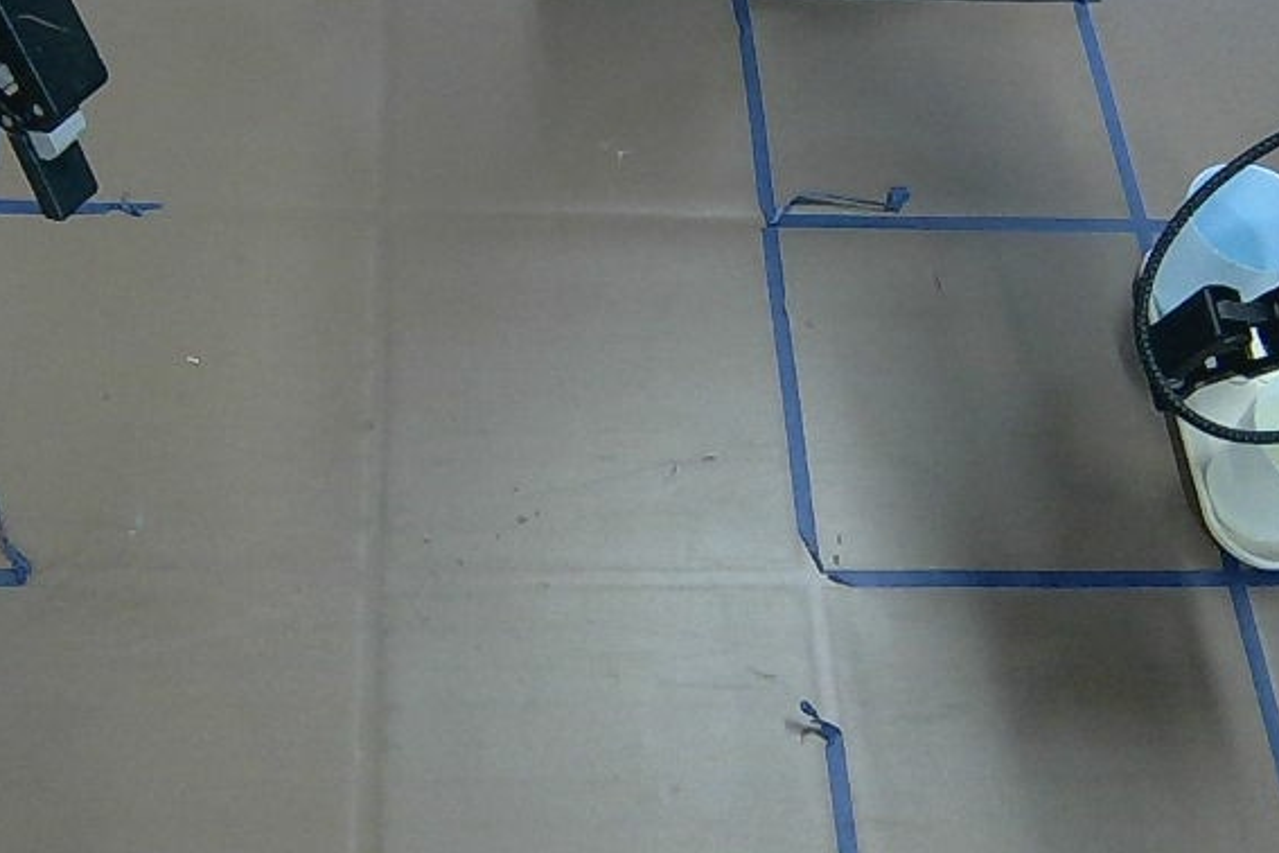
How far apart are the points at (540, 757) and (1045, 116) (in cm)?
54.7
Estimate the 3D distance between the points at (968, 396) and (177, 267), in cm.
47.9
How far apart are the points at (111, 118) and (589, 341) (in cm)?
33.8
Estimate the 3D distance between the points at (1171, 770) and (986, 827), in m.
0.107
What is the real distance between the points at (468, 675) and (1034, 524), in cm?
33.4
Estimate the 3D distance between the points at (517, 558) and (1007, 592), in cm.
27.1
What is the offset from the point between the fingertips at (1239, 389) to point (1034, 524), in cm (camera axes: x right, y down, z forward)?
-8.7, 7.9, 6.2
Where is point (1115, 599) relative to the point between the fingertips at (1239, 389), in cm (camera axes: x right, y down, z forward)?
-5.1, 11.7, 3.8
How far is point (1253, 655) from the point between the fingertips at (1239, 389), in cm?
15.0
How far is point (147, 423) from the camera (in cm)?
89.5
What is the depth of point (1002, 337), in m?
0.951
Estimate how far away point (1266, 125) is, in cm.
103.6
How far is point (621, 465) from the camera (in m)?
0.897
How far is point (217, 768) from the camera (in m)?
0.798
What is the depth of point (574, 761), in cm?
80.8
